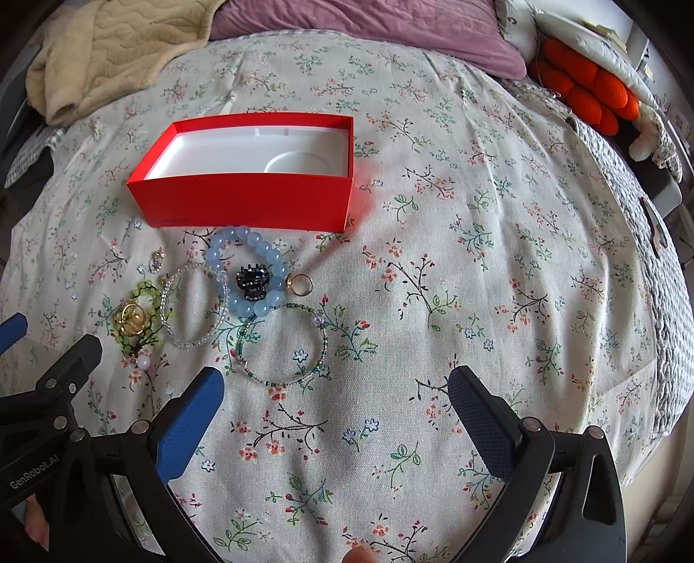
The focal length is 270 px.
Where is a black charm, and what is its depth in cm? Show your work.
Pixel: (251, 280)
Edges: (253, 267), (253, 301)
Span in the image = 301 - 267 = 34 px
Real span ≈ 2.5 cm
Distance from the camera = focal length × real span / span in the image = 270 × 2.5 / 34 = 19.9 cm
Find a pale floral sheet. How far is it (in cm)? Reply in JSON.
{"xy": [485, 249], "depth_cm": 21.3}
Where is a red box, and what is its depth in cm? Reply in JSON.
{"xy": [172, 190], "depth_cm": 16.3}
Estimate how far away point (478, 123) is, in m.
0.291
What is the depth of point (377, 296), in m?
0.189
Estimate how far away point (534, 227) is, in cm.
23.0
